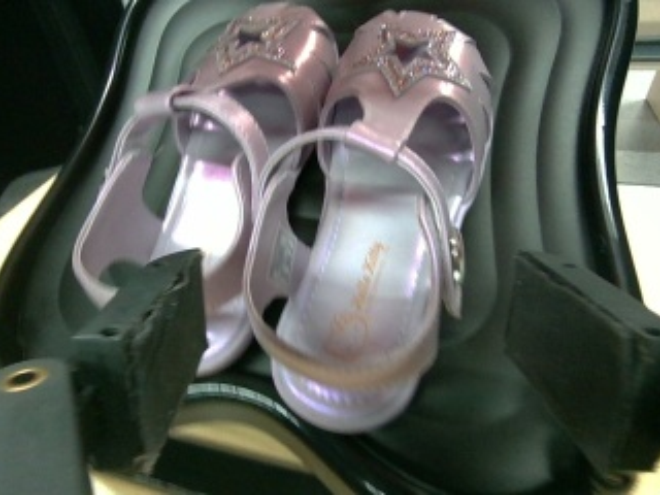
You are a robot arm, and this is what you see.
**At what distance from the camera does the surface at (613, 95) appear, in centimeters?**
18.8cm

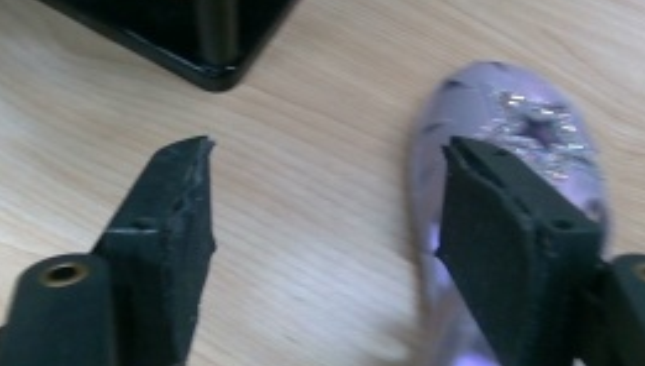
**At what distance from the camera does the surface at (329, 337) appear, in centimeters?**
20.1cm

